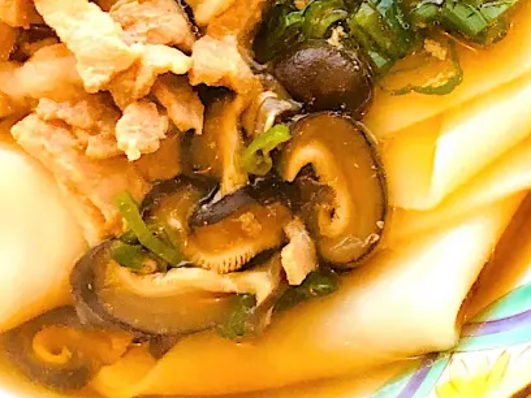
For this image, determine the depth of the wide flat udon noodle at (335,324).
around 32.1 centimetres
The surface at (298,284) is less than 20 centimetres from camera, true?
no
how about the sliced shiitake mushroom at (164,294), is it farther than 14 centimetres from the camera
yes
